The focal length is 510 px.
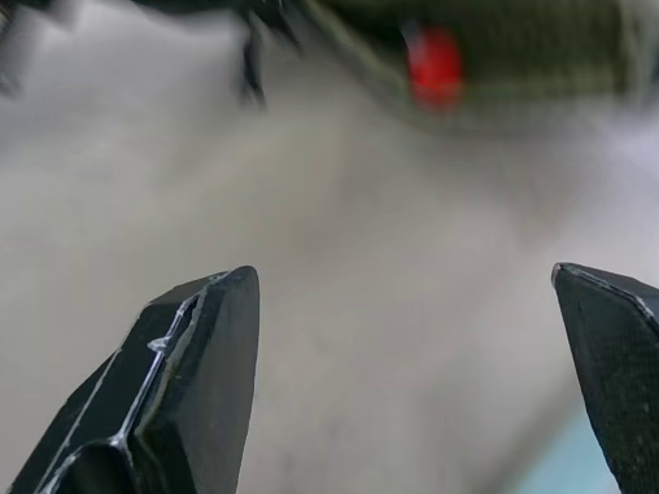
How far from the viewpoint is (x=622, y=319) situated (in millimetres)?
74

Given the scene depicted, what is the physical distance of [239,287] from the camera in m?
0.086

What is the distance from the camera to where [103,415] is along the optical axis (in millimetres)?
59

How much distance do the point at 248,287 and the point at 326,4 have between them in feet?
0.628

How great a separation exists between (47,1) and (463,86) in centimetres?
18.2

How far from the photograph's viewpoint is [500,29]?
22.7 centimetres

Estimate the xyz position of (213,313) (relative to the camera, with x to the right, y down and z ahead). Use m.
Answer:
(-0.016, 0.009, 0.073)

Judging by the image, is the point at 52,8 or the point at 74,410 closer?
the point at 74,410

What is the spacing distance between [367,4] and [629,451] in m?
0.220

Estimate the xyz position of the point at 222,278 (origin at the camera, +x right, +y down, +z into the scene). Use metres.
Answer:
(-0.018, 0.005, 0.085)

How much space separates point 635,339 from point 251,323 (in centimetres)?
6.1

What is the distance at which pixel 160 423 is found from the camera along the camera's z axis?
5.8cm

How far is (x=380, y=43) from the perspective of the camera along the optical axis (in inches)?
9.44

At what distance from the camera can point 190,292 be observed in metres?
0.080

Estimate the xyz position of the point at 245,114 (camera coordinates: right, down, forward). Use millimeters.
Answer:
(-40, -63, 242)

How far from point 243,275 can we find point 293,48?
0.652 ft

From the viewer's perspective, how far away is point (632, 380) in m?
0.071

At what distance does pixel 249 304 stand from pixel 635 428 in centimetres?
6.3

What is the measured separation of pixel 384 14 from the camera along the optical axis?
9.37 inches

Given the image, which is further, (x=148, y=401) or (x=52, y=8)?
(x=52, y=8)
